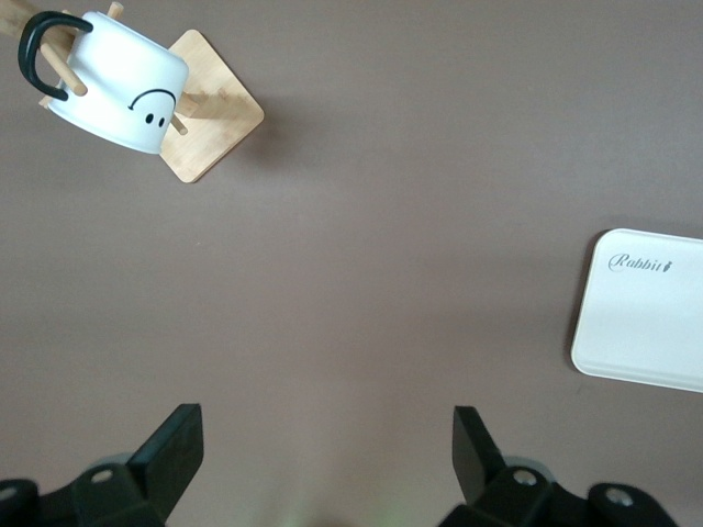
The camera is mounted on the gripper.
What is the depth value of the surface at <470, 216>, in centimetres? 62.1 cm, roughly.
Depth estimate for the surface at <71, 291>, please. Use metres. About 0.678 m.
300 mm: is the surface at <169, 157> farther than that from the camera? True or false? True.
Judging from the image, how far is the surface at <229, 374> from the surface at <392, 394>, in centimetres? ~26.3 cm
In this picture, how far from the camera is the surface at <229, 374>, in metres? That's 0.680 m.
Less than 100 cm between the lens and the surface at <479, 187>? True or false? True.
